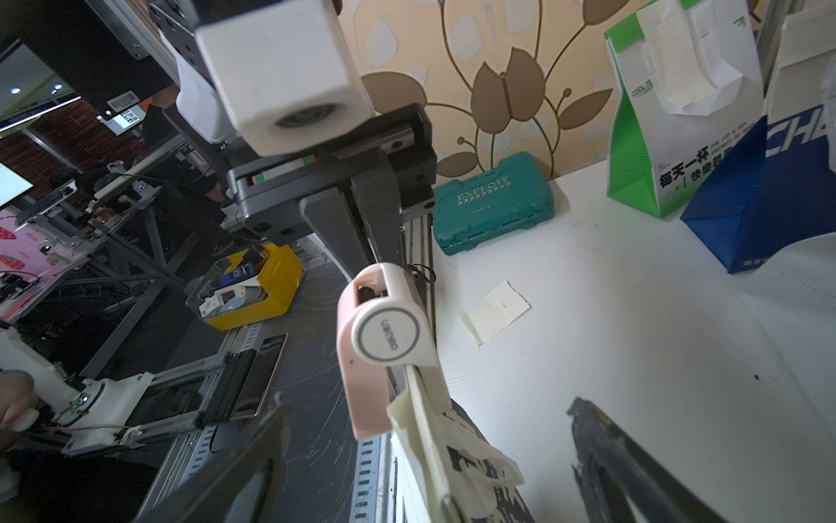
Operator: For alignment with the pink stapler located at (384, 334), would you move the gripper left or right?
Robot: left
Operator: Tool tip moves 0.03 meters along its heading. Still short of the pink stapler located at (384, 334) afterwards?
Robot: No
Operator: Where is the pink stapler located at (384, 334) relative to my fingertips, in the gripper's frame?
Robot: Left by 0.014 meters, then up by 0.022 meters, then forward by 0.014 meters
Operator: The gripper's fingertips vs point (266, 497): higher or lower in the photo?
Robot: Higher
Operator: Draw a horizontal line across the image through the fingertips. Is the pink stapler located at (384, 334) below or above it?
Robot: Above
